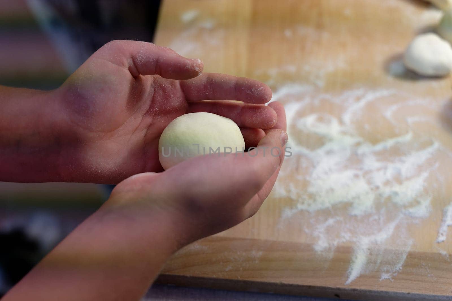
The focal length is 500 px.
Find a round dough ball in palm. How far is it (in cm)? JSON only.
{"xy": [198, 138], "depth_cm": 39.4}
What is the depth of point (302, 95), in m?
0.52
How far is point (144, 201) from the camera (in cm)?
33.5
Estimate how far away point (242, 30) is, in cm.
57.5
